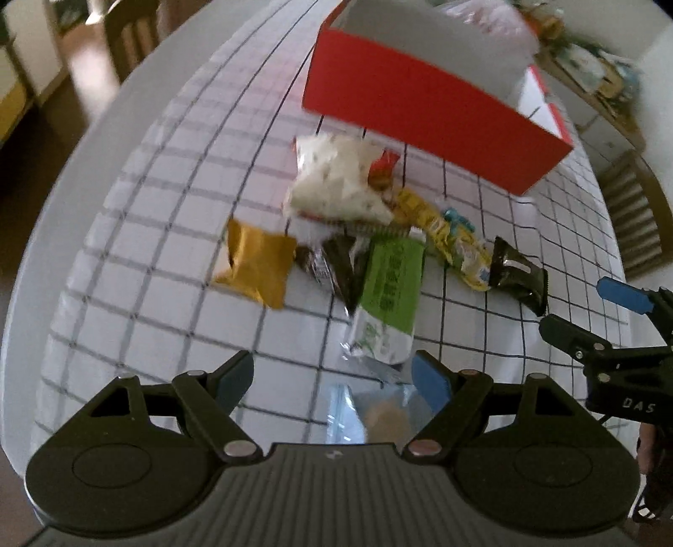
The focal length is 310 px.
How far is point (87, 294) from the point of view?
0.191 meters

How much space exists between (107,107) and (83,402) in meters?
0.312

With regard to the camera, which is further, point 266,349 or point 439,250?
point 439,250

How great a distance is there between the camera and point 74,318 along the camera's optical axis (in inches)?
7.14

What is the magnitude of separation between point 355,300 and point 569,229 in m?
0.344

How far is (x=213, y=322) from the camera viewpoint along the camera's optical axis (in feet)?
0.686

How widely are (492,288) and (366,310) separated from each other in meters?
0.128

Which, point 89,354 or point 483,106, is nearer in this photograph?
point 89,354

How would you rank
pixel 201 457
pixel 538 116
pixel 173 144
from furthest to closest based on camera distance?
1. pixel 538 116
2. pixel 173 144
3. pixel 201 457

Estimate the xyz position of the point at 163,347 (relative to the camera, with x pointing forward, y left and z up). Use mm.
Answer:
(194, 118, -47)

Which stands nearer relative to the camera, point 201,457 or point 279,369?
point 201,457

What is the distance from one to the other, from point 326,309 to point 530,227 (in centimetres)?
26.3

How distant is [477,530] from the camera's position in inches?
1.37

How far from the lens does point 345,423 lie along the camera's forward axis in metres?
0.189

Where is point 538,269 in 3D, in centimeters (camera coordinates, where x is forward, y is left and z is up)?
(26.0, -19.9, 1.1)

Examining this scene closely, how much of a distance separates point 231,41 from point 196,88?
125 millimetres

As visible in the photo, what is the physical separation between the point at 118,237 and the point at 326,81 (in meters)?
0.232

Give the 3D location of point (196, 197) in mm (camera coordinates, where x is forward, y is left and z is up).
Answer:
(239, 113, 68)

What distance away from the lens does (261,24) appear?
1.182ft

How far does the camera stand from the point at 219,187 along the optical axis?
246mm

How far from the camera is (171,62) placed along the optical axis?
0.967 feet

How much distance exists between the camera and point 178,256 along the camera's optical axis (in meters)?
0.219

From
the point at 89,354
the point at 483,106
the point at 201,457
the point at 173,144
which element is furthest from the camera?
the point at 173,144
